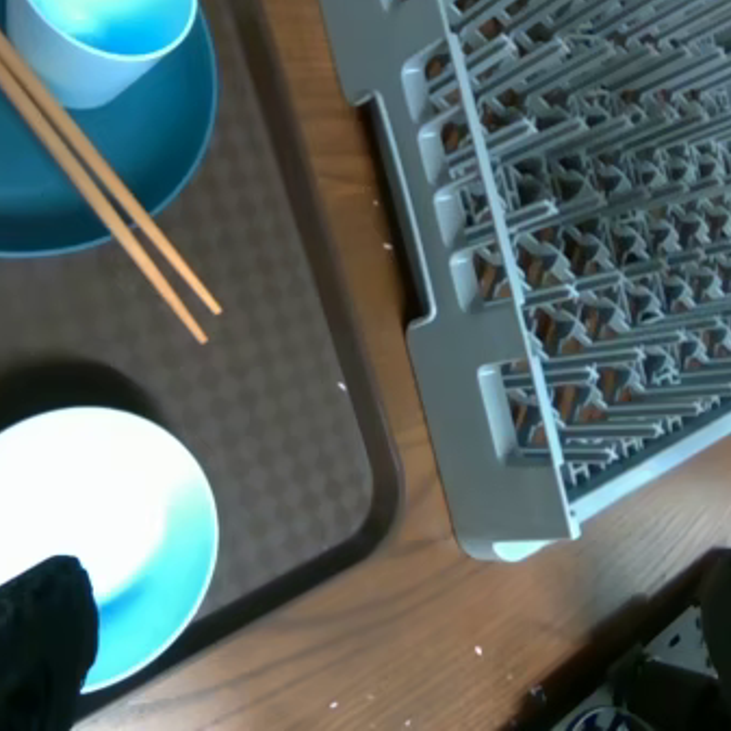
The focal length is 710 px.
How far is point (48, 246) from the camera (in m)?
0.31
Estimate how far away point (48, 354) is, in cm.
34.5
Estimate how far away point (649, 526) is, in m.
0.60
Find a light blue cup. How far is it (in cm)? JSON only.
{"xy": [100, 3], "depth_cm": 34.4}
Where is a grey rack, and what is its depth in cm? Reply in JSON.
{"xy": [621, 200], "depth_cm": 59.9}
